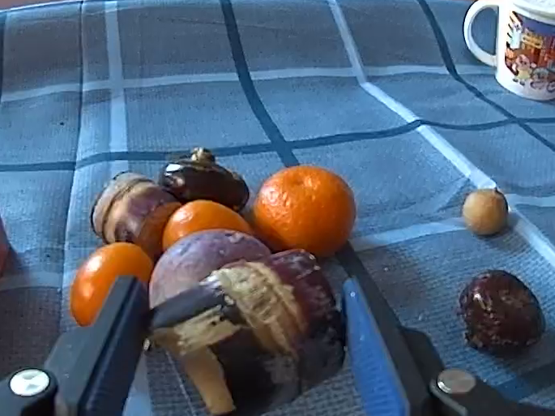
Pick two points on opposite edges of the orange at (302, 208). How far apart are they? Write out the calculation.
Physical size ≈ 4.8 cm
Opposite edges: (252, 202), (355, 216)
Apparent size = √((355 − 252)² + (216 − 202)²) = 104 px
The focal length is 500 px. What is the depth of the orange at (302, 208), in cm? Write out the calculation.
Depth = focal length × physical size ÷ apparent size = 500 × 4.8 ÷ 104 = 23.1 cm
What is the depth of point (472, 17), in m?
0.43
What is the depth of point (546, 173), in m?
0.30
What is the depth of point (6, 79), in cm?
38.0
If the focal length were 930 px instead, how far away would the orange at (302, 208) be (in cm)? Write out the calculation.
Depth = focal length × physical size ÷ apparent size = 930 × 4.8 ÷ 104 = 42.9 cm
